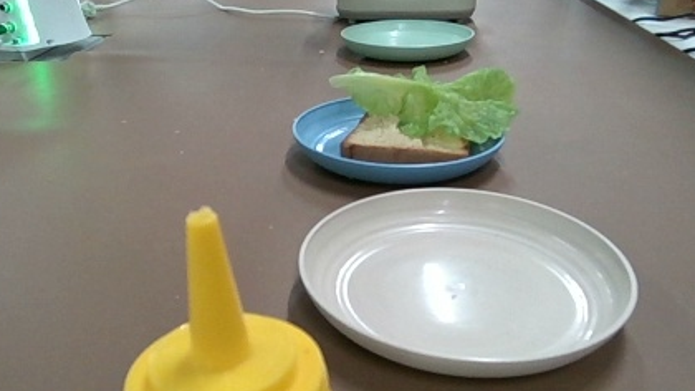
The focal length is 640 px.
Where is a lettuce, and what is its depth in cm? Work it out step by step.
Location: (470, 108)
Opposite edges: (356, 103), (514, 106)
Apparent span = √((514 - 356)² + (106 - 103)²) = 158 px
Physical span ≈ 14.4 cm
Depth = focal length · physical span / apparent span = 640 · 14.4 / 158 = 58.3 cm
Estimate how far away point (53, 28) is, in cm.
102.7
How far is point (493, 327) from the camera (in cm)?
36.3
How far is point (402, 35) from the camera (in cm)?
100.7
